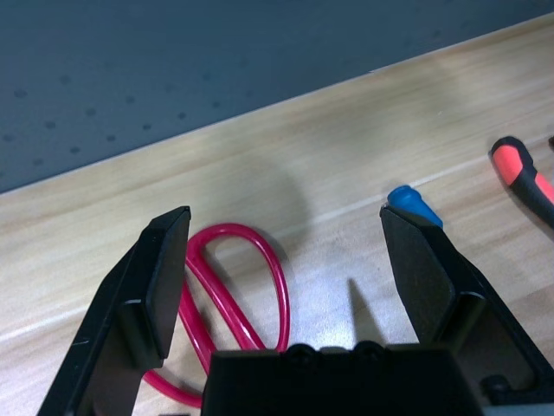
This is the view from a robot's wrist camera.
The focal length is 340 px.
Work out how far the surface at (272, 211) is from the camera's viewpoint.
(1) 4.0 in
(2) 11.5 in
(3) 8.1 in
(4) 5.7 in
(3) 8.1 in
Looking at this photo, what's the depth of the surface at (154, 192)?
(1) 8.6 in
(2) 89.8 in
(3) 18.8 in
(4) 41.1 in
(1) 8.6 in
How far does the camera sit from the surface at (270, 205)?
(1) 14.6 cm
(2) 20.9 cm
(2) 20.9 cm
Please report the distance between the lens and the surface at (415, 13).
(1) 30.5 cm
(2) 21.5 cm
(2) 21.5 cm
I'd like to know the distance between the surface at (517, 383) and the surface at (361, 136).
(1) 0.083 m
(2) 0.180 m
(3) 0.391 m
(2) 0.180 m
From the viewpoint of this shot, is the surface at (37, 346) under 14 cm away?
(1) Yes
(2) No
(2) No
